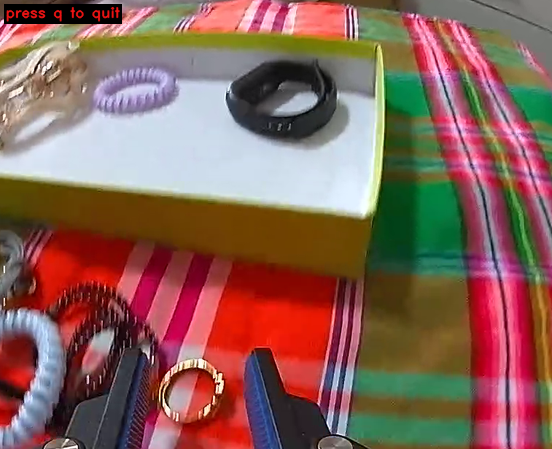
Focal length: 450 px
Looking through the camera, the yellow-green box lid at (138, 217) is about 16.8 centimeters away.
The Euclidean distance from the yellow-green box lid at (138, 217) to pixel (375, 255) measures 9.5 centimeters.
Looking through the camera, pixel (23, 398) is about 11.5 centimeters away.
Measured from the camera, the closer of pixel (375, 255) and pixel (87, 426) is pixel (87, 426).
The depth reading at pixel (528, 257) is 17.7 centimeters.
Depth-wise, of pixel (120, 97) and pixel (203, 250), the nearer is pixel (203, 250).
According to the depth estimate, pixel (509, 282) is 16.7 centimeters from the camera.
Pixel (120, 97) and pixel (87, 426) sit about 21.6 centimeters from each other.
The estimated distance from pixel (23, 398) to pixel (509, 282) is 18.5 centimeters.
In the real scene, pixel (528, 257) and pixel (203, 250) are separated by 14.2 centimeters, point to point.
